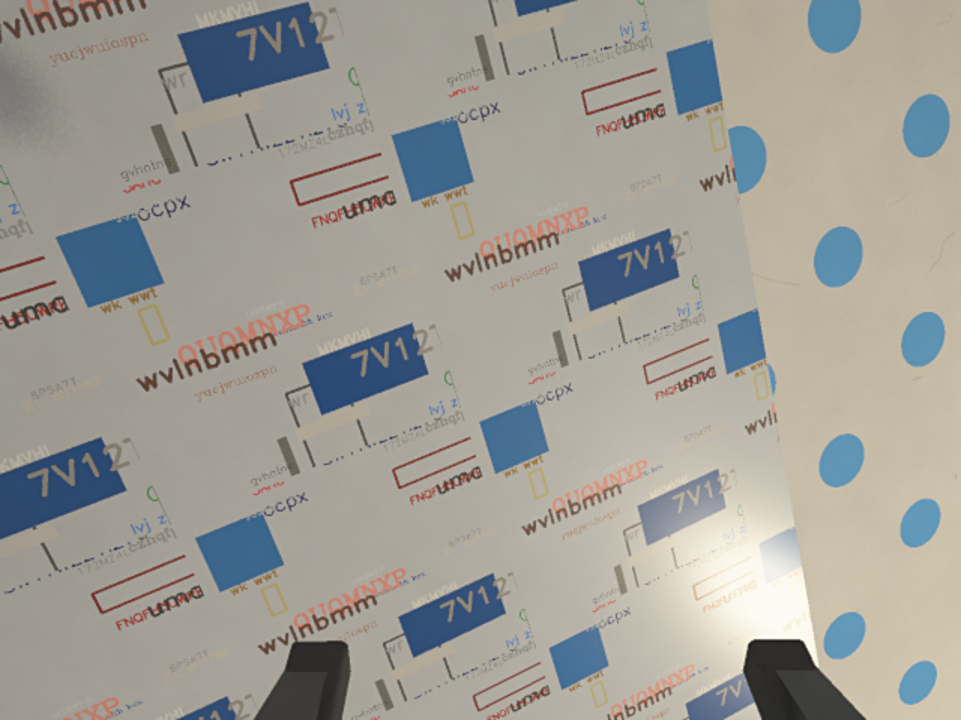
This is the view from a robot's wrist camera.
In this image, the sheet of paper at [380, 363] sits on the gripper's left.
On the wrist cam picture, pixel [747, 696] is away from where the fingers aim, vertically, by 10 cm down.
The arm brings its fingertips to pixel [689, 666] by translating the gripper 5 cm to the right, 9 cm down and 8 cm forward.
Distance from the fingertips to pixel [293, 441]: 8 cm.
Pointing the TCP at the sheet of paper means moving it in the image up.
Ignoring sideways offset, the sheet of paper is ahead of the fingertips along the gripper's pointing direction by 7 cm.
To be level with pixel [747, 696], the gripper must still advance 8 cm.
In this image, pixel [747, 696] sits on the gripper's right.
